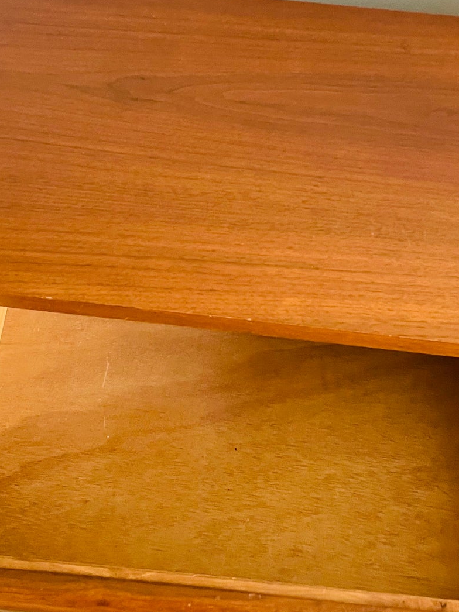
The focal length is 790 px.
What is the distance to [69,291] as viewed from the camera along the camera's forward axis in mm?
608

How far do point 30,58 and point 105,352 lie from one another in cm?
32

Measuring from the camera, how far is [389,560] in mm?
789

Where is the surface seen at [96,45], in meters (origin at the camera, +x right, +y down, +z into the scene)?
(-0.13, -0.25, 0.75)

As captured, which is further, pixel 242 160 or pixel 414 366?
pixel 414 366

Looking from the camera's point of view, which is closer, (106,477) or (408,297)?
(408,297)

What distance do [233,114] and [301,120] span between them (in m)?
0.06

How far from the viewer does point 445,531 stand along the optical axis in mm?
805

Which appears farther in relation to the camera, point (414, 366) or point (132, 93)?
point (414, 366)

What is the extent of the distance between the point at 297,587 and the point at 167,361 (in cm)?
33

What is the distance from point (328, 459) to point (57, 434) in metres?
0.29

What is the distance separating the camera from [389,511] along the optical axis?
810 millimetres

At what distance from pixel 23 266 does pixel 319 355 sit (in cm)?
39

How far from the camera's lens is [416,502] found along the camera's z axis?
2.68 feet

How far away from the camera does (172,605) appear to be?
23.2 inches

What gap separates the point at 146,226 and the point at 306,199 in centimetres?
14

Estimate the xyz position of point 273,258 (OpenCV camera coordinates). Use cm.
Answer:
(4, -4, 63)

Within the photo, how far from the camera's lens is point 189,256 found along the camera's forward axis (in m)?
0.63

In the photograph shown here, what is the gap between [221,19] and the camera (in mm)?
782

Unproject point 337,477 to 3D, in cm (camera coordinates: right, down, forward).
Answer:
(11, 18, 83)

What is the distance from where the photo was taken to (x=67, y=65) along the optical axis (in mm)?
734
